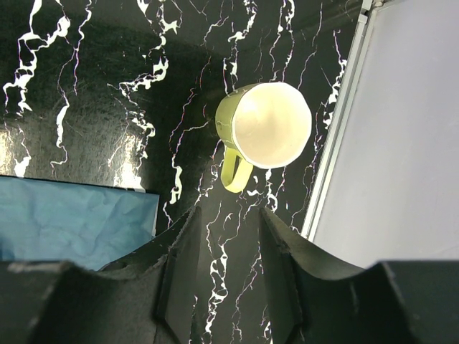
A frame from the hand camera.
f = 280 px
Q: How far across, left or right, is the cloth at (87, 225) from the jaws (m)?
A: left by 0.181
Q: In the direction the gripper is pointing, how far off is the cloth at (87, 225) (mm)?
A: 97
